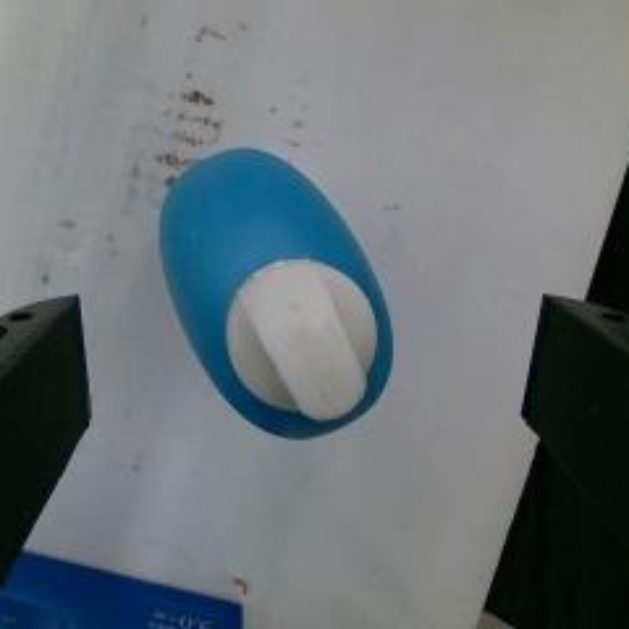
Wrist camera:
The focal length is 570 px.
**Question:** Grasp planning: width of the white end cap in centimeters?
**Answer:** ~3.3cm

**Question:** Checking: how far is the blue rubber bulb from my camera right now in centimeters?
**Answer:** ~11.8cm

